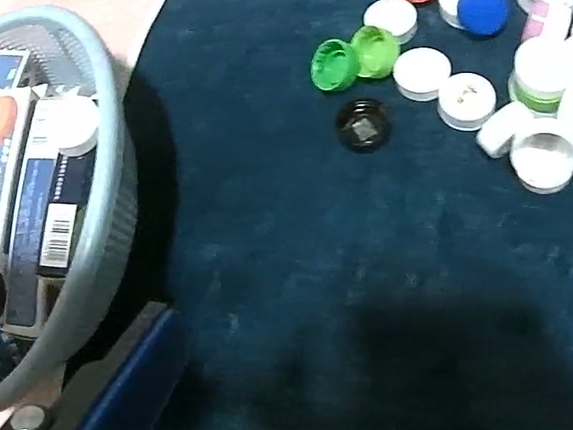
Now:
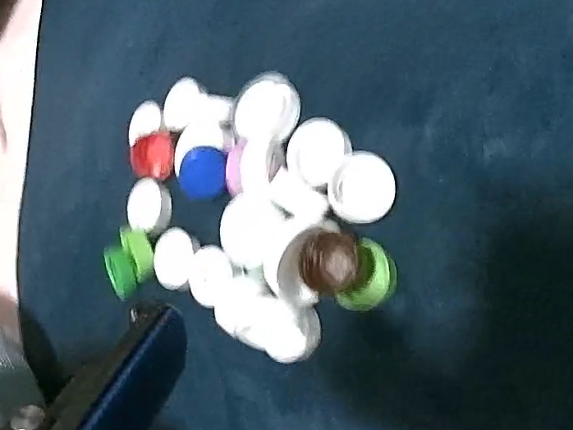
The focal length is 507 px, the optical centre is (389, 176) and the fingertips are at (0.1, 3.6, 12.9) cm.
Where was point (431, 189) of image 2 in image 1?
out of view
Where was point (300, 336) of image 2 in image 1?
[566, 169]
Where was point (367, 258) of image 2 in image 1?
out of view
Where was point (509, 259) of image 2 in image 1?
out of view
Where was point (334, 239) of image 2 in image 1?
out of view
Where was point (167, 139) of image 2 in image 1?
out of view
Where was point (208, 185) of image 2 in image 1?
[487, 22]
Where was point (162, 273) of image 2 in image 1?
[401, 79]
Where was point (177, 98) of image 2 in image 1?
out of view
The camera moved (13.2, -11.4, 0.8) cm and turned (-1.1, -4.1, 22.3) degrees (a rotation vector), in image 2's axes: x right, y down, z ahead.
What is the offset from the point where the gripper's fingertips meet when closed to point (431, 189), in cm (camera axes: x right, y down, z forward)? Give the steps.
Match in image 1: out of view, so can't triangulate
Estimated depth ≈ 22.6 cm
Right of the camera = (x − centre x) × depth ÷ focal length = (431 − 389) × 22.6 ÷ 507 = 1.9 cm
Down from the camera = (y − centre y) × depth ÷ focal length = (189 − 176) × 22.6 ÷ 507 = 0.6 cm
Offset = (right, down, depth) − fingertips = (1.9, 0.6, 22.6) − (0.1, 3.6, 12.9) = (1.8, -3.0, 9.7) cm
Between the fingers? no
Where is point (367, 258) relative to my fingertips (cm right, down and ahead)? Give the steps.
Match in image 1: out of view, so can't triangulate
Estimated depth ≈ 21.5 cm
Right of the camera = (x − centre x) × depth ÷ focal length = (367 − 389) × 21.5 ÷ 507 = -0.9 cm
Down from the camera = (y − centre y) × depth ÷ focal length = (258 − 176) × 21.5 ÷ 507 = 3.5 cm
Offset = (right, down, depth) − fingertips = (-0.9, 3.5, 21.5) − (0.1, 3.6, 12.9) = (-1.0, -0.1, 8.6) cm
Between the fingers? no
